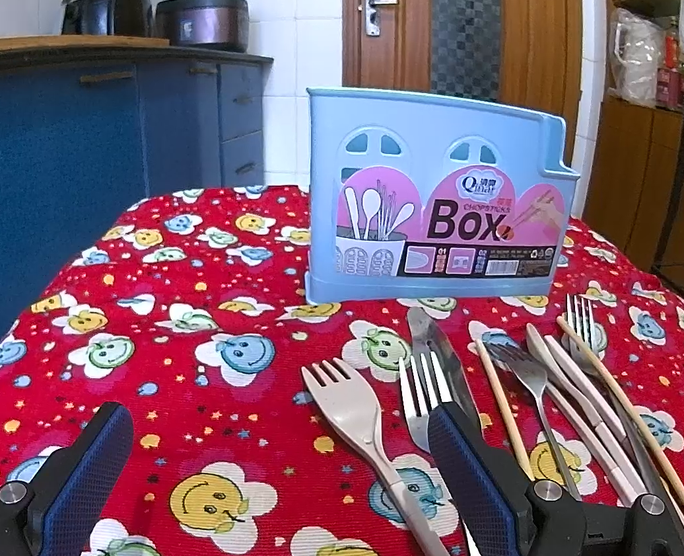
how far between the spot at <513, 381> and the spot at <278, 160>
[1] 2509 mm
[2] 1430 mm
2
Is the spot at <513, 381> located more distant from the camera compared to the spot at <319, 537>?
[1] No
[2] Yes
2
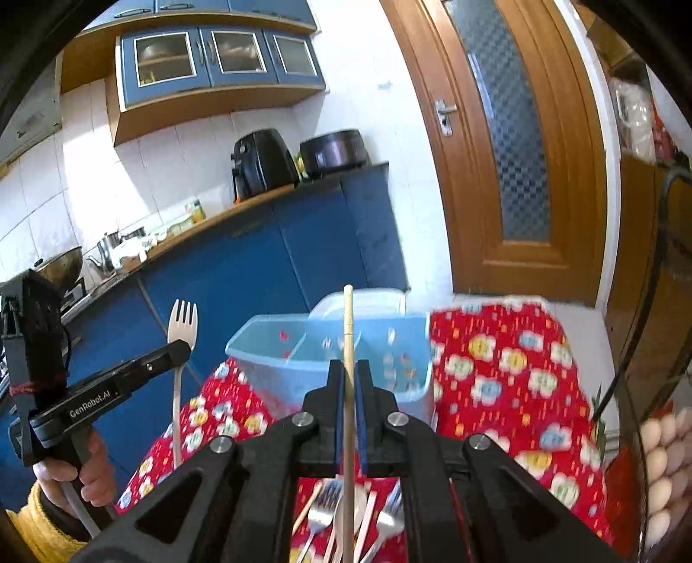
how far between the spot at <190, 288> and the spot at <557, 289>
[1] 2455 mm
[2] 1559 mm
2
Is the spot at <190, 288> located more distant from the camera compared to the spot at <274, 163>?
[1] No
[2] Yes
1
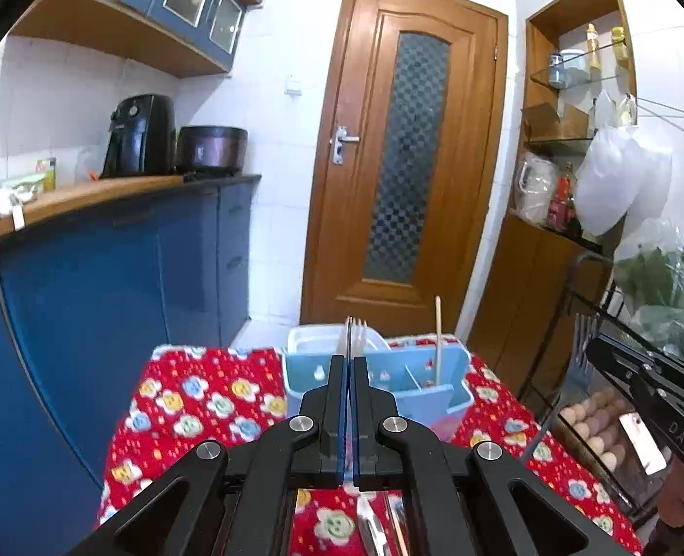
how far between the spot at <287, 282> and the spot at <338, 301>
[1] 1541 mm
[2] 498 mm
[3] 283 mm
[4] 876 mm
3
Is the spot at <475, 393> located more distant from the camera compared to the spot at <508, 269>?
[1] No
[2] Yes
1
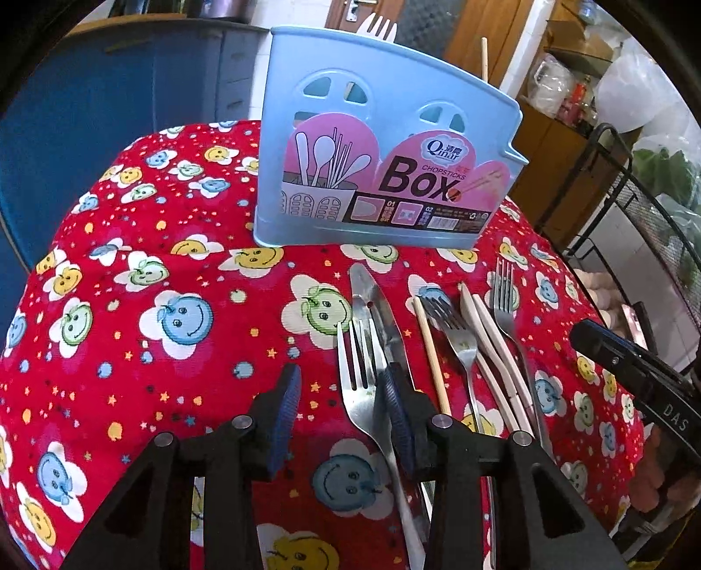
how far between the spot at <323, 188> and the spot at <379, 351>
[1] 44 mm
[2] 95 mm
2
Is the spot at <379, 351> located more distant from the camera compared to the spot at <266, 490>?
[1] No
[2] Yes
2
